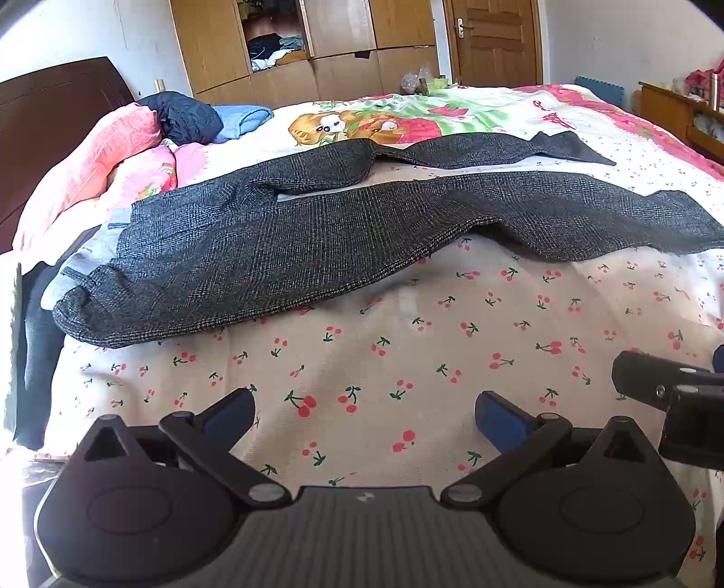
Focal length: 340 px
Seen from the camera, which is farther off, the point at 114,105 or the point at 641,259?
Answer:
the point at 114,105
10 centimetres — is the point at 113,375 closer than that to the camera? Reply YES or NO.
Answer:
NO
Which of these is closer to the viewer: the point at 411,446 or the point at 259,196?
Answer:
the point at 411,446
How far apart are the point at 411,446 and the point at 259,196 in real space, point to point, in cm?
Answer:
around 31.5 centimetres
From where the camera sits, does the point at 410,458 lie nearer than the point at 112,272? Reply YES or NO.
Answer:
YES
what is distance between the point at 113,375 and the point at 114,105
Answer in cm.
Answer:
around 136.4 centimetres
